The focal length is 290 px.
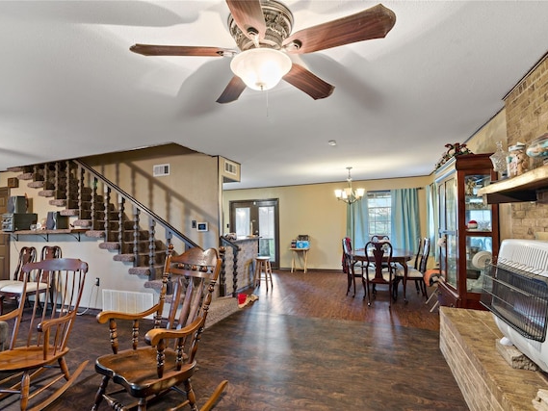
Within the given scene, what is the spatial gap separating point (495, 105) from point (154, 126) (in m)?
3.38

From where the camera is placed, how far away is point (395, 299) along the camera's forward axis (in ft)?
15.5

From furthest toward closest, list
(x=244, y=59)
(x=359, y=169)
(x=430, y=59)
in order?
(x=359, y=169) → (x=430, y=59) → (x=244, y=59)

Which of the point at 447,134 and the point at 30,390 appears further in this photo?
the point at 447,134

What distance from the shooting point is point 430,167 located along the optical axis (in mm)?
6056

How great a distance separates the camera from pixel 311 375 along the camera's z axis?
2456 millimetres

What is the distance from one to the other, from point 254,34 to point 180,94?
1320mm

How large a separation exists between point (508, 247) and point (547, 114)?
989mm

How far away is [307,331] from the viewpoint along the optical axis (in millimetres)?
3437

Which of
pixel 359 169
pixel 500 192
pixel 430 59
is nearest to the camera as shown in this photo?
pixel 430 59

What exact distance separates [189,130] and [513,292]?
3.15 meters

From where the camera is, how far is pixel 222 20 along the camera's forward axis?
1557 mm

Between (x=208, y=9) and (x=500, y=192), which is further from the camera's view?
(x=500, y=192)

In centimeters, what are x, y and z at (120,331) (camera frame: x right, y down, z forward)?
(-182, 150, 344)

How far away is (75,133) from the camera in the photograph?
3.29m

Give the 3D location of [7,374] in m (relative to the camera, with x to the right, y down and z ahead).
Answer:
(-2.31, 1.47, 2.49)

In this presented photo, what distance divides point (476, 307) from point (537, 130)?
1899mm

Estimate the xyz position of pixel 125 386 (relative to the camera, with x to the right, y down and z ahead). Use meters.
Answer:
(-0.79, 0.96, 1.54)

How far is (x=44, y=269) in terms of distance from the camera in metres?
2.34

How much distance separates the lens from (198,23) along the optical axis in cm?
157

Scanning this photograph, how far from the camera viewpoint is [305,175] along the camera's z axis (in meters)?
6.67

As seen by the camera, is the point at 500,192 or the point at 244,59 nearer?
the point at 244,59

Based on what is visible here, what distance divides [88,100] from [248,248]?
3.86 metres
